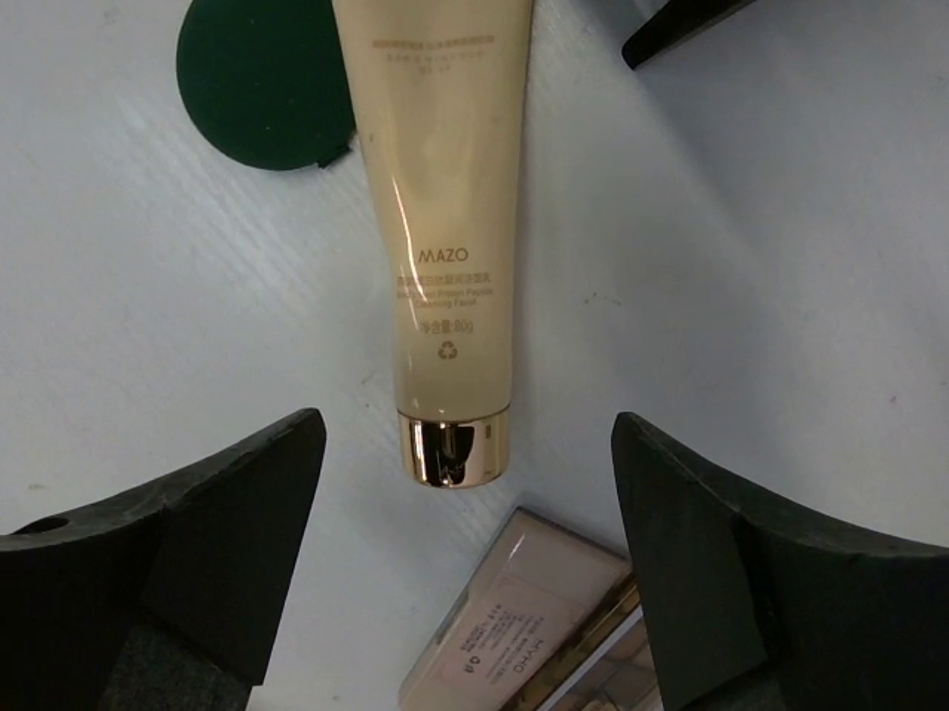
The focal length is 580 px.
Question: How far are the fingers' ends from the round compact at x=260, y=76? (in cm) Answer in a sentence.
Answer: The fingertips are 11.1 cm from the round compact at x=260, y=76.

Question: How much more must the gripper move forward for its fingers to be level with the tube at x=445, y=254? (in cm) Tell me briefly.
Answer: Roughly 3.3 cm ahead of the tips.

Question: If the gripper were to line up with the palette at x=521, y=622, would it shift left or right? Tell me briefly.
Answer: Right, judging by the image.

Question: Find the depth of the palette at x=521, y=622. (in cm) Tell me briefly.
Answer: Roughly 21.1 cm.

